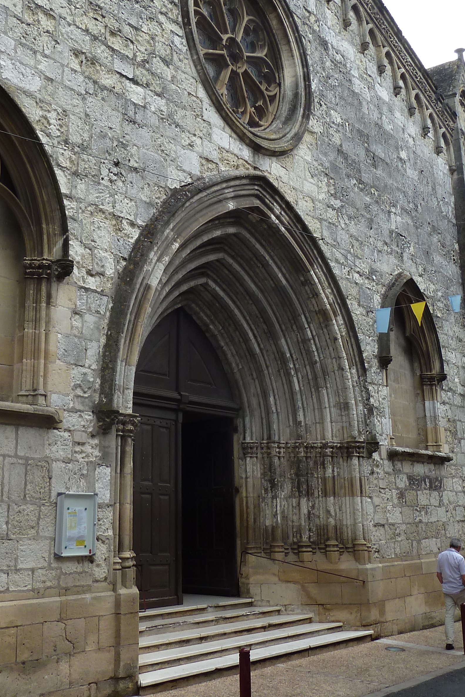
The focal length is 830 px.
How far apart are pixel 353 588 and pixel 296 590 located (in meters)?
0.65

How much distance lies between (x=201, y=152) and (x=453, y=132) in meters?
7.77

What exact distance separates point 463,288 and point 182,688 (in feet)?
30.2

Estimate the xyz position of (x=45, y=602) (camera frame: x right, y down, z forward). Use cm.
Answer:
(-136, 183, 617)

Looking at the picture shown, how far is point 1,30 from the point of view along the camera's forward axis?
640 cm

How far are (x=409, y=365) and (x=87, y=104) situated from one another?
23.3ft

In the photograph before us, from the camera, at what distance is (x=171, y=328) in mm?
9824

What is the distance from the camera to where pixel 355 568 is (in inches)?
391

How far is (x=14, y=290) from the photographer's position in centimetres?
656

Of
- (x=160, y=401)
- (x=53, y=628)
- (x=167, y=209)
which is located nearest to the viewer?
(x=53, y=628)

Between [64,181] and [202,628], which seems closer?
[64,181]

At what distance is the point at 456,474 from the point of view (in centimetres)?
1272

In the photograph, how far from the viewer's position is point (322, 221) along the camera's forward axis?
10437 mm

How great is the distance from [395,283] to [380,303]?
538mm

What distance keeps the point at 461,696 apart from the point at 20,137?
572 centimetres

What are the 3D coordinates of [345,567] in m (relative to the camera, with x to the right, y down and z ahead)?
(1.30, 2.51, 9.96)

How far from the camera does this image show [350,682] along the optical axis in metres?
7.48

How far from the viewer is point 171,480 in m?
9.43

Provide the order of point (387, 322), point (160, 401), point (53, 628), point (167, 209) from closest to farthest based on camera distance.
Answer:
1. point (53, 628)
2. point (167, 209)
3. point (160, 401)
4. point (387, 322)

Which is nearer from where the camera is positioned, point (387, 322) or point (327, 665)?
point (327, 665)

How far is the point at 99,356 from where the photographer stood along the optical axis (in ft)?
22.5

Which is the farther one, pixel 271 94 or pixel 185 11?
pixel 271 94

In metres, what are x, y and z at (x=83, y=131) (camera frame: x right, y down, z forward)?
(-1.28, -1.87, 7.00)
